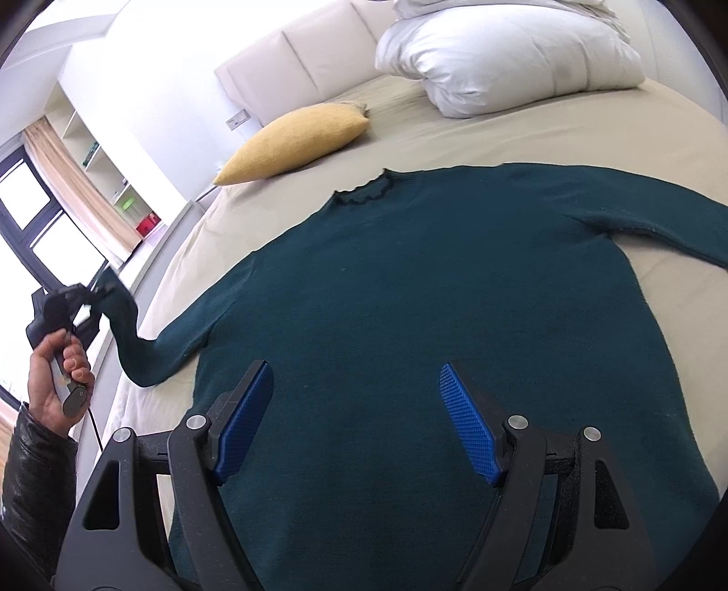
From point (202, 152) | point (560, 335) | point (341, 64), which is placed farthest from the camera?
point (202, 152)

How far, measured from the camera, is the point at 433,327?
203 millimetres

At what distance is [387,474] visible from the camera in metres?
0.15

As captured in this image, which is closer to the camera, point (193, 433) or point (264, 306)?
point (193, 433)

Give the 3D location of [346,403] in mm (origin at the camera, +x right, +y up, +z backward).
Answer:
(-6, -79, -194)

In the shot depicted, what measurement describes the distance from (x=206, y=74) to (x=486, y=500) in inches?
88.59

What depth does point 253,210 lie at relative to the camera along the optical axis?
1.818 feet

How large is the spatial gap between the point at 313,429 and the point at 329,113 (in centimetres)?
60.9

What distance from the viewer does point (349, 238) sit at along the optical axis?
0.32m

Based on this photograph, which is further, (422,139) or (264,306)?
(422,139)

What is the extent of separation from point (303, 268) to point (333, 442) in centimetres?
20.3

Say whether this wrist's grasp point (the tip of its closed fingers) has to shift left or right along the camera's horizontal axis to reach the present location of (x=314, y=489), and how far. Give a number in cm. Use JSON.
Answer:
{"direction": "left", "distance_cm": 2.9}

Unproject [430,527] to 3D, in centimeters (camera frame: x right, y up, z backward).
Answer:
(4.3, -13.4, -11.6)

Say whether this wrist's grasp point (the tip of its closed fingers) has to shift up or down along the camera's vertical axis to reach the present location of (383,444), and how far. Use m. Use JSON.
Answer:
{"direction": "down", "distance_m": 0.060}

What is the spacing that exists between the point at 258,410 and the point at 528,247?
8.94 inches

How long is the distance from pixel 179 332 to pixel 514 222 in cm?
45.9

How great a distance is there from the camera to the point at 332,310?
0.26 metres

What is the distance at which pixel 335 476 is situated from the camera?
15.8 cm

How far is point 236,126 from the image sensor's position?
5.145ft

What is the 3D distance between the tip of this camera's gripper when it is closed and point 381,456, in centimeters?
7.4

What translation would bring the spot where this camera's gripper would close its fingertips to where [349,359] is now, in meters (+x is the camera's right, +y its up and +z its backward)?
(-0.006, -0.015, -0.090)

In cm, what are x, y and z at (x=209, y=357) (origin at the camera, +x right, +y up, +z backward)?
(-17.6, -7.5, -30.1)

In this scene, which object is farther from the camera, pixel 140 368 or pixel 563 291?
pixel 140 368

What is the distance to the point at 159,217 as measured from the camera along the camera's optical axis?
185.3 centimetres

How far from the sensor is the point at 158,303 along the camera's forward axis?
505 millimetres

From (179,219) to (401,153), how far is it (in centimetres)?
161.8

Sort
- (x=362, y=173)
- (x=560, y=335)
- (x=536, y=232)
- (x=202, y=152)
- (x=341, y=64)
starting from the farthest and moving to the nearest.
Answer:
(x=202, y=152), (x=341, y=64), (x=362, y=173), (x=536, y=232), (x=560, y=335)
